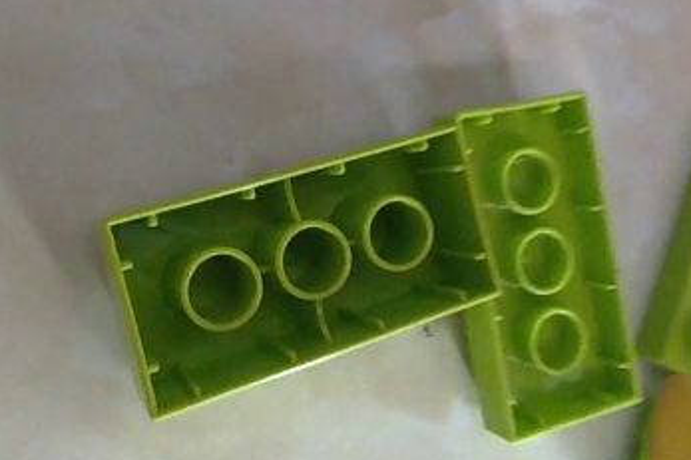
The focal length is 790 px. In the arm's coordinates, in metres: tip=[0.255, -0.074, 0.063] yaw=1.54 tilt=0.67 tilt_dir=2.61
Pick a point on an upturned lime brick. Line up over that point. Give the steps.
Upturned lime brick: pixel (311, 279)
Spot straight below the gripper: (232, 363)
Error right in the picture: about 0.015 m
Error up in the picture: about 0.013 m
Picture right, in the arm's axes = (cos(yaw), sin(yaw)) = (cos(1.54), sin(1.54)) = (0.031, 1.000)
Picture up, in the arm's axes = (-sin(yaw), cos(yaw)) = (-1.000, 0.031)
Move = error right * picture right + error up * picture up = 0.015 * (0.031, 1.000) + 0.013 * (-1.000, 0.031) = (-0.013, 0.015) m
Goal = tip + move = (0.255, -0.074) + (-0.013, 0.015) = (0.242, -0.059) m
Distance to move = sqrt((-0.013)^2 + 0.015^2) = 0.01985 m
Lined up to begin with (within 0.02 m)? 0.01985 < 0.02, so yes
